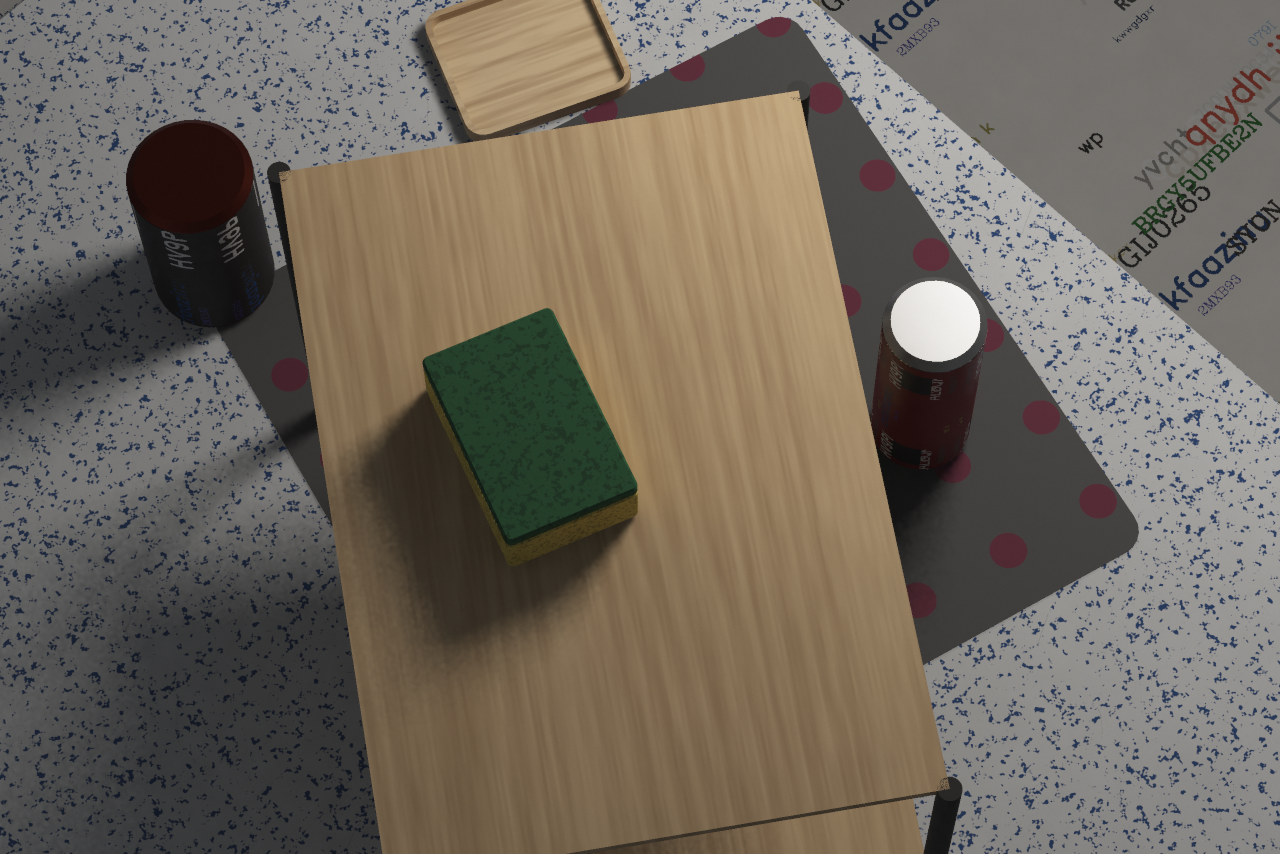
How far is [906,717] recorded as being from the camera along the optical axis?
5.418 feet

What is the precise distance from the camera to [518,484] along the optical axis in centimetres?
166.2

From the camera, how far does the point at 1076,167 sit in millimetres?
3034

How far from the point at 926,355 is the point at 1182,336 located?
0.214m

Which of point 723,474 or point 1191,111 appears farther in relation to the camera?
point 1191,111

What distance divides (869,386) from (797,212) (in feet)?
0.935

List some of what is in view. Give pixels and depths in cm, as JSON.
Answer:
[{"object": "tray", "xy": [525, 61], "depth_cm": 209.9}, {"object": "can", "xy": [927, 372], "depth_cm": 188.2}]

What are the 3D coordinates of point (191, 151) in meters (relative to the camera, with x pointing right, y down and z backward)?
(-0.232, -0.143, -1.944)

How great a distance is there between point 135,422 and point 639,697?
18.38 inches

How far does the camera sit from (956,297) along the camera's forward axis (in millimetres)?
1893

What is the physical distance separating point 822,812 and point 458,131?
1.923ft

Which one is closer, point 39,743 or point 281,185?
point 281,185

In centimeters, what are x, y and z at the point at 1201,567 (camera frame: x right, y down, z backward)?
(29.6, 7.4, -197.8)

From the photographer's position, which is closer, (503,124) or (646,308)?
(646,308)

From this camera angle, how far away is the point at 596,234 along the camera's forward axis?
174.8 cm

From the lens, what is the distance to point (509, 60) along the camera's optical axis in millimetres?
2099

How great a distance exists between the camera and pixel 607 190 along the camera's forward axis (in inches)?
69.16

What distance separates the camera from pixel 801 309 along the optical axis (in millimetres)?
1731
